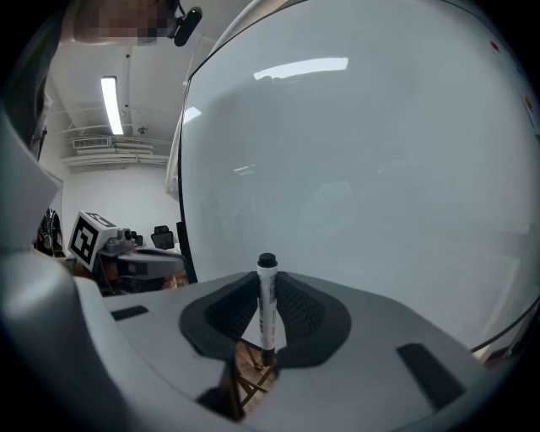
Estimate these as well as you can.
Euclidean distance the marker near (x=267, y=307) to pixel (x=274, y=236): 9.2 centimeters
est. distance pixel (x=253, y=261) to pixel (x=166, y=197): 354.5 centimeters
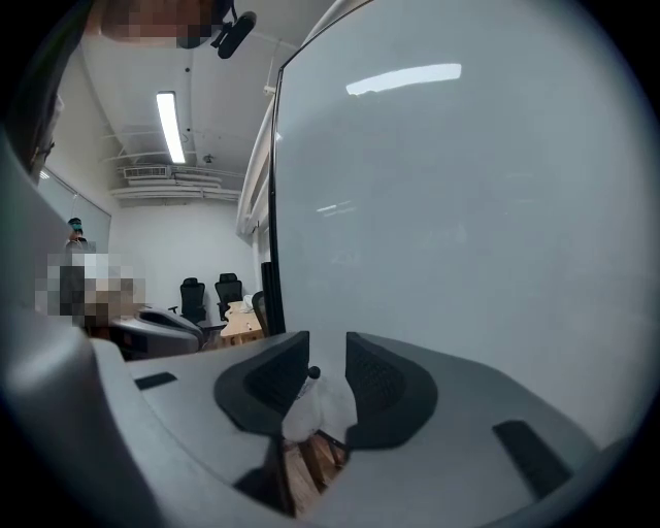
Euclidean distance pixel (x=389, y=231) to pixel (x=330, y=261): 7.2 centimeters
est. distance pixel (x=446, y=254) to pixel (x=389, y=168): 9.0 centimeters
